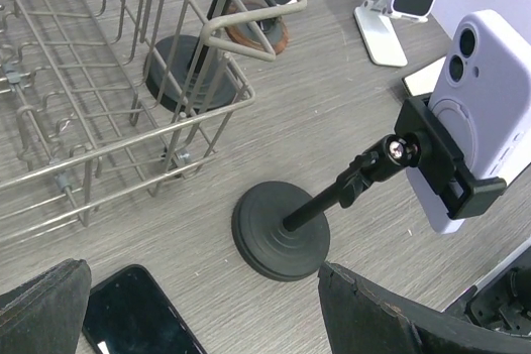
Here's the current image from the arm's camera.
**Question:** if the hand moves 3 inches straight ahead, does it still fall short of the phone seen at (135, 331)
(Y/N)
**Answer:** N

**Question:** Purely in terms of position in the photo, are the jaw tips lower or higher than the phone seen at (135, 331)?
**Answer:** Higher

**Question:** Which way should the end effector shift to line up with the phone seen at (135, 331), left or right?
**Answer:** Left

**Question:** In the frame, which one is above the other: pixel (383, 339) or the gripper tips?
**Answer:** The gripper tips

